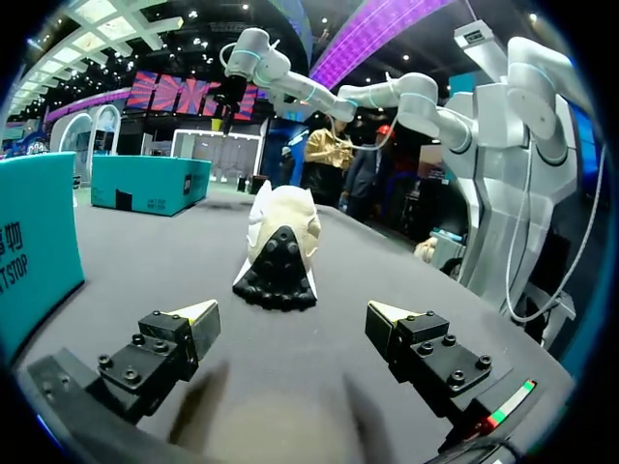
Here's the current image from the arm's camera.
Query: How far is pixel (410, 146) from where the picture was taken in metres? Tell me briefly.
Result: 4.48 m.
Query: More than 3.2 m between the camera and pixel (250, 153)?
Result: Yes
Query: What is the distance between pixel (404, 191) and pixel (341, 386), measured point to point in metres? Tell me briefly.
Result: About 5.35 m.
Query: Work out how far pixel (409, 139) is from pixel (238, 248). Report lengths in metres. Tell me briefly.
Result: About 5.65 m, straight-line.
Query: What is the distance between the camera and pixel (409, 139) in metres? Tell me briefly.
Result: It's roughly 4.49 m from the lens.
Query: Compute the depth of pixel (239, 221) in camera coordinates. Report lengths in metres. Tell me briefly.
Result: Its depth is about 0.49 m.
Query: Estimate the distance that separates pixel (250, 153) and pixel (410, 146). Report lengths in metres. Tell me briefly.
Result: Looks like 4.48 m.
